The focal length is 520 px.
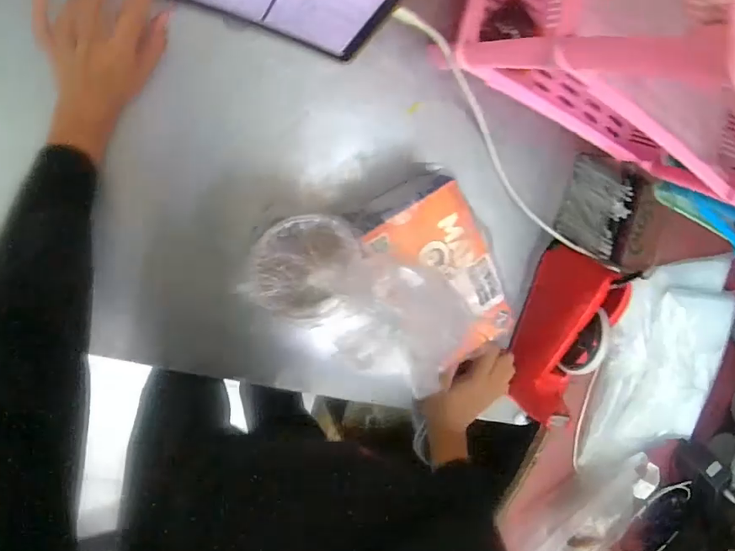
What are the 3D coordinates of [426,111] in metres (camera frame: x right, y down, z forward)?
(0.064, -0.162, 0.499)

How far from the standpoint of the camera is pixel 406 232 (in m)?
0.464

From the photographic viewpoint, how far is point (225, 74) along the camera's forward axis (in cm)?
43.0

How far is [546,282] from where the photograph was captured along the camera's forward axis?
0.606 m

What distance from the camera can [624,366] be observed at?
0.622 meters

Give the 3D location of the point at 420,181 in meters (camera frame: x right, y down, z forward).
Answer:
(0.056, -0.095, 0.525)

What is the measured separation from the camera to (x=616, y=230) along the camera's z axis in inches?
24.84

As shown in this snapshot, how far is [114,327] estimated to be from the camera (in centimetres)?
46.0

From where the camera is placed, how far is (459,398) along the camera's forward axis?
0.578 m

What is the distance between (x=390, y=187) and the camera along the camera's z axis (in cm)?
52.1

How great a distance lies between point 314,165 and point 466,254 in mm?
165

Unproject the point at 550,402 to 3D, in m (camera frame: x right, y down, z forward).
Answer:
(0.230, 0.146, 0.596)

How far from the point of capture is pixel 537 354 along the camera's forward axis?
1.974ft
